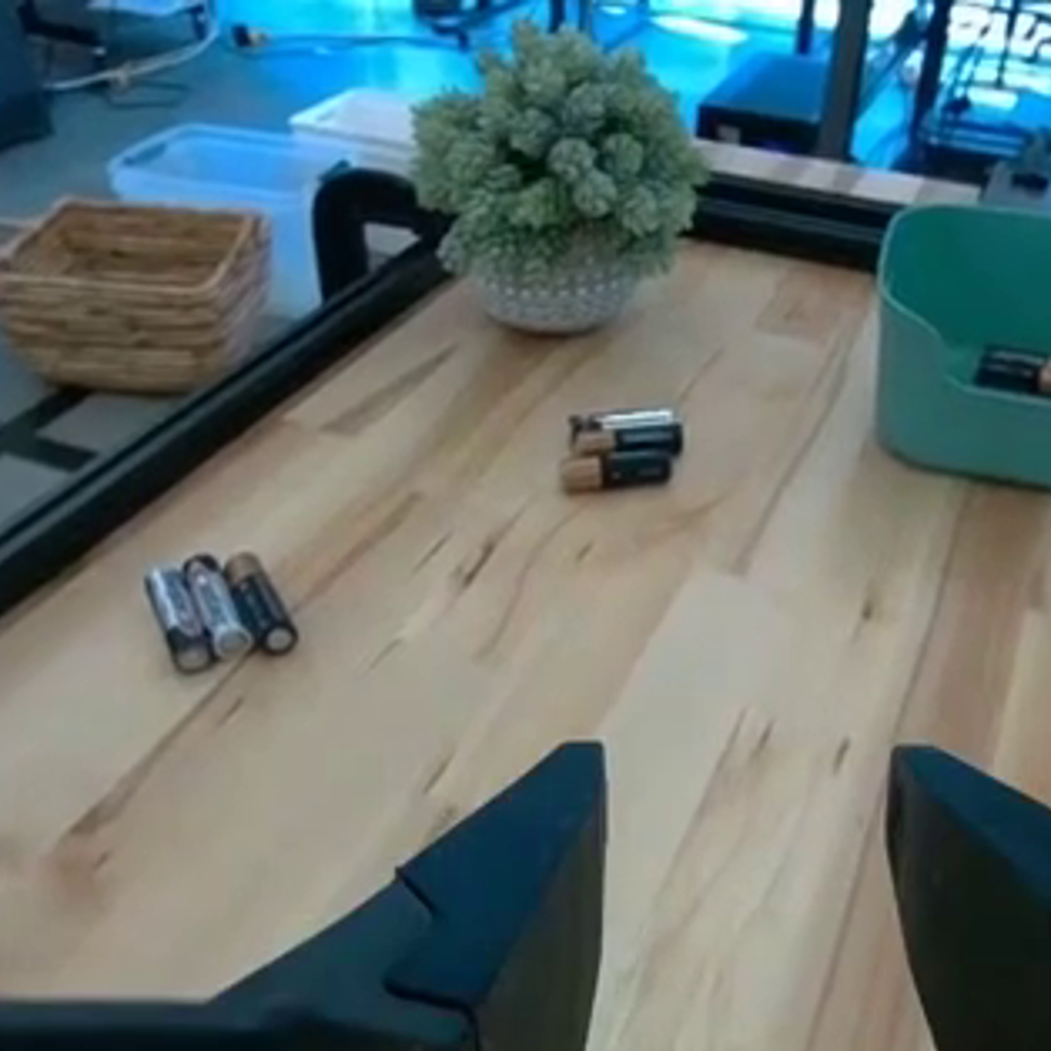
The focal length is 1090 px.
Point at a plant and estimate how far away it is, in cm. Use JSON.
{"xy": [560, 165], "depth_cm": 50.2}
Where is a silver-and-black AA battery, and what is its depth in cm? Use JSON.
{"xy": [172, 604], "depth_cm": 39.3}
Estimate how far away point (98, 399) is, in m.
2.13
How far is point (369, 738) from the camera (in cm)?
36.6
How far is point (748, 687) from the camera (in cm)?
39.3
